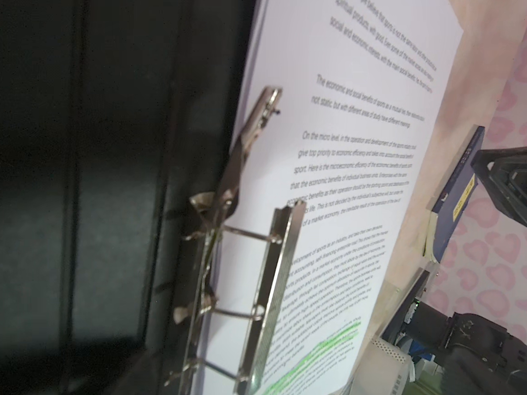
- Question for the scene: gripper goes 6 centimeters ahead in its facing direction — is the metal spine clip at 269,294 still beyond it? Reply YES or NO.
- NO.
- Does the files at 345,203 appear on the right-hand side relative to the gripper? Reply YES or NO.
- YES.
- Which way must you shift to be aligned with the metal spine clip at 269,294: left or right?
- Left.
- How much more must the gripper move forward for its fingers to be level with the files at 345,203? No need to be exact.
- 4 inches.
